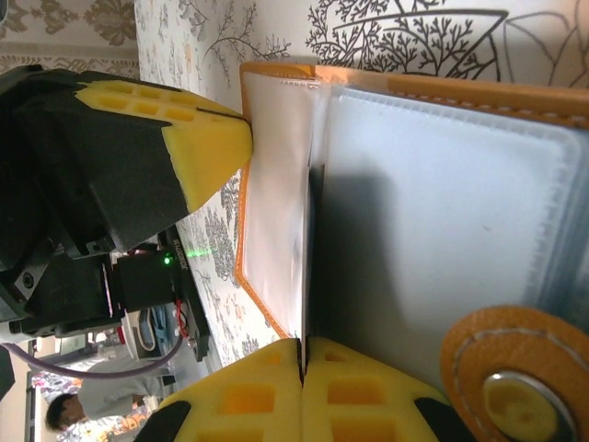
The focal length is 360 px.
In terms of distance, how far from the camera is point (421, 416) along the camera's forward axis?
0.057 m

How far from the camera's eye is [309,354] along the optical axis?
0.080 m

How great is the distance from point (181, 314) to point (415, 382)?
37.0 centimetres

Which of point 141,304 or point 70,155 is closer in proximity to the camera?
point 70,155

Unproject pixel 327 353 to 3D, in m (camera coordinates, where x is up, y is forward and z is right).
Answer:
(-0.030, 0.082, 0.007)

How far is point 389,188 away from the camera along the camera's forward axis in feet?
0.258

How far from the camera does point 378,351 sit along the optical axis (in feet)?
0.286

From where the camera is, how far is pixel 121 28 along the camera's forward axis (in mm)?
500

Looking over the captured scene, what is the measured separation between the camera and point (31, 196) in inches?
4.90

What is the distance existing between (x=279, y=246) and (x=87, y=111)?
81 mm

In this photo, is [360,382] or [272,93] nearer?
[360,382]

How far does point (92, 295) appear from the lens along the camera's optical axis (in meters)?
0.341

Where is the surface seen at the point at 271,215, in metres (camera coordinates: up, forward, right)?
(0.002, 0.145, -0.011)

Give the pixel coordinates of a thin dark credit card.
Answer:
(306,257)

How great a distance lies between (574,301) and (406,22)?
0.061 metres

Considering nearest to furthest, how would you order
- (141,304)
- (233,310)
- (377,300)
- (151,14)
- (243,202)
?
(377,300)
(243,202)
(233,310)
(151,14)
(141,304)

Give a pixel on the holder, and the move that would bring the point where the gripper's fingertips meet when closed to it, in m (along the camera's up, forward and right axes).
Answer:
(441, 184), offset (0.042, -0.027, 0.026)

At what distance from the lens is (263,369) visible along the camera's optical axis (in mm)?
74

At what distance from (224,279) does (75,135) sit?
156 mm
